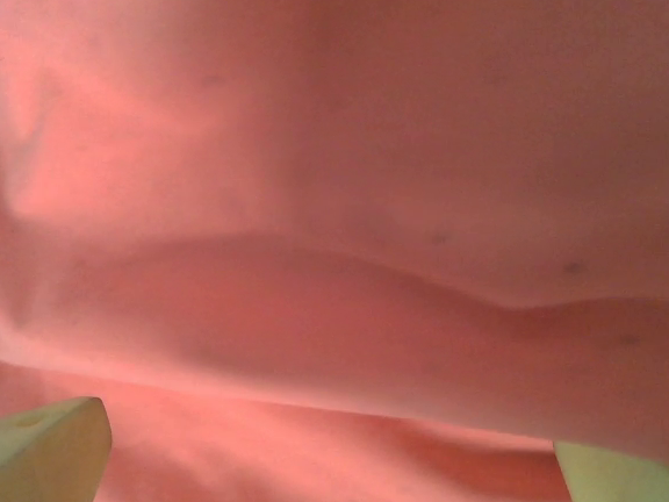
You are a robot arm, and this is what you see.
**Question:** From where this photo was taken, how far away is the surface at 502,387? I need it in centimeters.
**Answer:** approximately 9.2 centimeters

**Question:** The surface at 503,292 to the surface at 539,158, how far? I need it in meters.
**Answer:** approximately 0.027 meters

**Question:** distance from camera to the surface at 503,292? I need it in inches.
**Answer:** approximately 3.7 inches

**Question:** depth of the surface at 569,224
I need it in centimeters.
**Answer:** approximately 8.4 centimeters

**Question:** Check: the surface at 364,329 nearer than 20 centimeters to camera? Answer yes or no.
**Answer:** yes

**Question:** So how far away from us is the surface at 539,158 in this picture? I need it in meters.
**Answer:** approximately 0.086 meters

